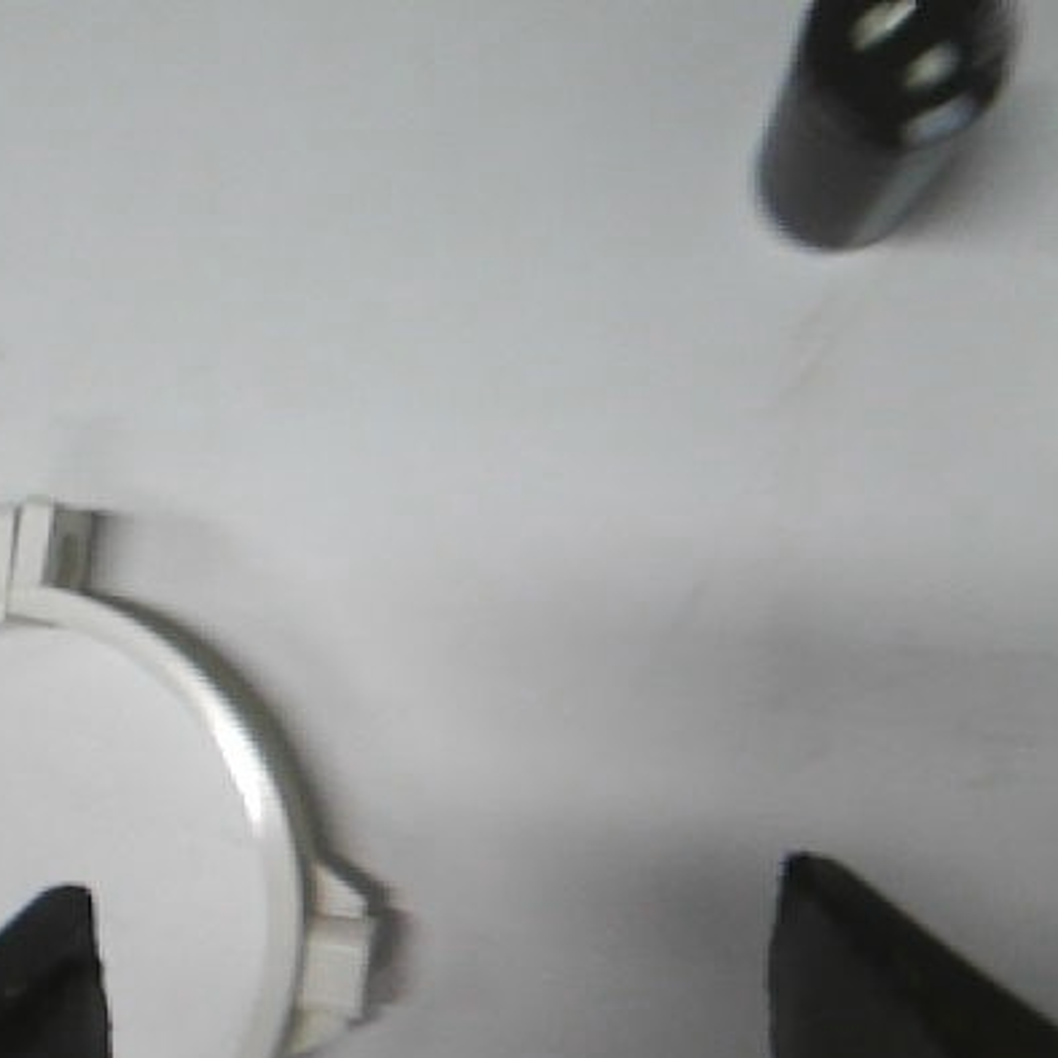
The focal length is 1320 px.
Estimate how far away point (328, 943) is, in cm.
22.6
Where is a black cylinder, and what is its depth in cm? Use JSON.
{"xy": [892, 81], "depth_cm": 18.9}
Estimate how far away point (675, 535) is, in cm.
23.9
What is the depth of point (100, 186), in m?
0.250
